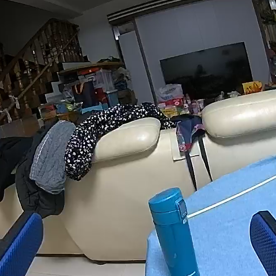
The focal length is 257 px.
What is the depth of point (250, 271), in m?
0.461
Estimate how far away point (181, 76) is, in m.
4.738
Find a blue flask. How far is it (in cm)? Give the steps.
Position in the image: (174, 237)
Endpoints: (159, 243), (191, 235)
Apparent size = √((191 - 159)² + (243 - 235)²) = 33 px
Real size ≈ 6.1 cm
Depth = focal length · real size / apparent size = 257 · 6.1 / 33 = 47.5 cm
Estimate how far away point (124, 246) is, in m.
1.283
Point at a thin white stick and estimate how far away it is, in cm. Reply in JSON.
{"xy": [250, 188], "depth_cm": 78.6}
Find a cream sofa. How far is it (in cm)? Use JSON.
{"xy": [228, 155], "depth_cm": 98.1}
